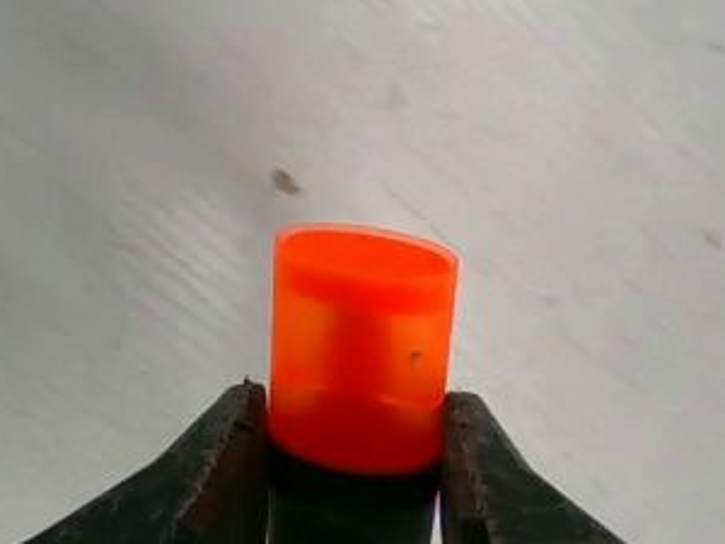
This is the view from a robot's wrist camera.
**Question:** I want to know how far the spot at pixel x=37, y=136 is from the camera. I need it in metres. Digits only.
**Answer:** 0.201

**Question:** For this image, determine the depth of the spot at pixel x=129, y=95. I need it in metres. Digits only.
**Answer:** 0.200

**Question:** What distance separates the spot at pixel x=47, y=511 from the camera? I need it in metres. Digits only.
**Answer:** 0.236

**Question:** Tell me the distance between the spot at pixel x=383, y=310 and the spot at pixel x=305, y=404. I need it in metres. Digits only.
**Answer:** 0.019

**Question:** What's the distance to the spot at pixel x=182, y=390 from the camera position? I need it in metres. Digits only.
**Answer:** 0.228

